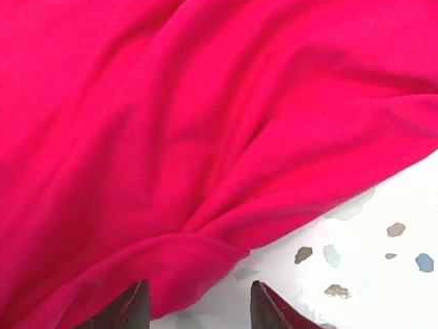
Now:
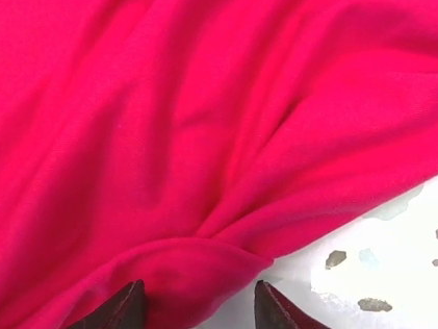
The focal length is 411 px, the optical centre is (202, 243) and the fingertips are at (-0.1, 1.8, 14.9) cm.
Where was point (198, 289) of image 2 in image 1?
[185, 278]
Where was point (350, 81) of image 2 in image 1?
[307, 105]
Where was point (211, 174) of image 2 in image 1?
[196, 180]
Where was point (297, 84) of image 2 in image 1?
[265, 108]
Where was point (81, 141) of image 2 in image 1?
[89, 154]
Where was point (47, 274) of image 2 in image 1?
[58, 267]
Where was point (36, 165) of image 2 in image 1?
[51, 175]
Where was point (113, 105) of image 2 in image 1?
[116, 125]
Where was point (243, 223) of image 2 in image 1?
[223, 219]
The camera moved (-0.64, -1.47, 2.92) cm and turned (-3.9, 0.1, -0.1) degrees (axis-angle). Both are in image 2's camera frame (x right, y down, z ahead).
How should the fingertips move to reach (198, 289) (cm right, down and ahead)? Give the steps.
Match in image 1: (185, 278)
Lens distortion: small
Without the rotation = (185, 278) rotated by (3.9, -0.1, 0.1) degrees = (184, 250)
Shift in y = 250 - 289 = -39 px
Pixels from centre = 250 - 243 = 7 px
Depth = (focal length * move down - pixels from centre * move ahead) / shift = (411 * (-1.47) - 7 * 2.92) / (-39) = (-604.17 - 20.44) / (-39) = -624.61 / (-39) = 16.0 cm
Right of the camera = (x - centre x) * depth / focal length = (198 - 202) * 16.0 / 411 = -0.2 cm
Down from the camera = (y - centre y) * depth / focal length = (289 - 243) * 16.0 / 411 = 1.8 cm
Offset = (right, down, depth) - fingertips = (-0.2, 1.8, 16.0) - (-0.1, 1.8, 14.9) = (-0.1, 0.0, 1.1) cm
Would closing now pinch that exact spot? maybe
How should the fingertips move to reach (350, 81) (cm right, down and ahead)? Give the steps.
Match in image 1: (307, 105)
Lens distortion: small
Without the rotation = (307, 105) rotated by (3.9, -0.1, 0.1) degrees = (309, 73)
Shift in x = 309 - 350 = -41 px
Pixels from centre = 309 - 202 = 107 px
Depth = (focal length * move right - pixels from centre * move ahead) / shift = (411 * (-0.64) - 107 * 2.92) / (-41) = (-263.04 - 312.44) / (-41) = -575.48 / (-41) = 14.0 cm
Right of the camera = (x - centre x) * depth / focal length = (350 - 202) * 14.0 / 411 = 5.0 cm
Down from the camera = (y - centre y) * depth / focal length = (81 - 243) * 14.0 / 411 = -5.5 cm
Offset = (right, down, depth) - fingertips = (5.0, -5.5, 14.0) - (-0.1, 1.8, 14.9) = (5.1, -7.3, -0.9) cm
Would closing now pinch that exact spot? no
